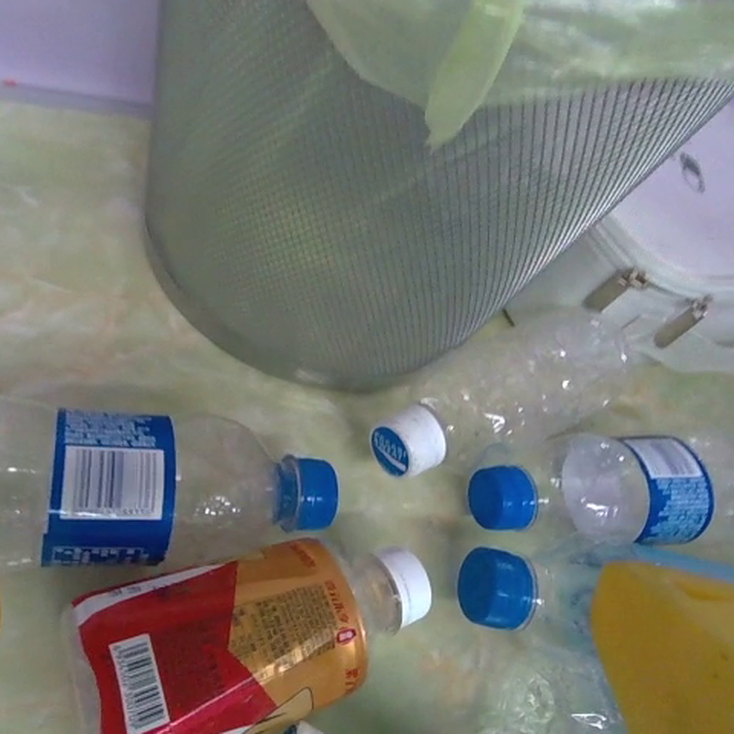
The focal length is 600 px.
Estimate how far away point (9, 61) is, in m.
0.390
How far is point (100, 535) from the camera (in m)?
0.202
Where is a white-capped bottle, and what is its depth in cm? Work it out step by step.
Position in the image: (522, 386)
Endpoints: (477, 343), (518, 442)
Apparent size = sqrt((518 - 477)^2 + (442 - 343)^2) = 107 px
Physical size: about 5.3 cm
Distance = focal length * physical size / apparent size = 600 * 5.3 / 107 = 29.7 cm
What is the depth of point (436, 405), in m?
0.281
